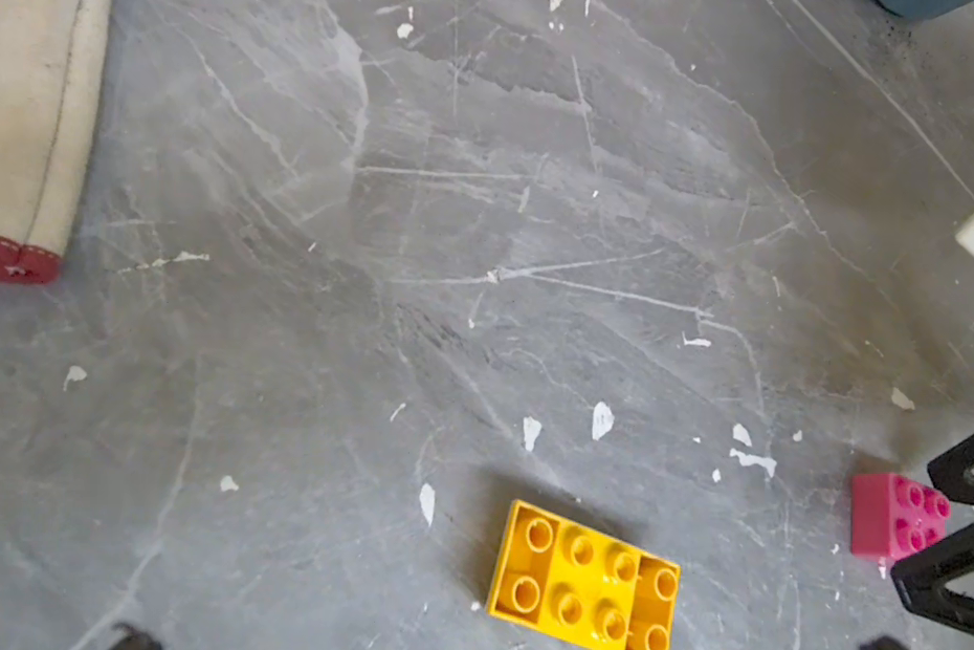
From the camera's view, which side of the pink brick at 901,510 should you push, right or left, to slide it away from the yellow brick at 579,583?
left
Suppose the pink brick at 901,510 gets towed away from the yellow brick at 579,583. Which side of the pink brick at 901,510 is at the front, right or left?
right
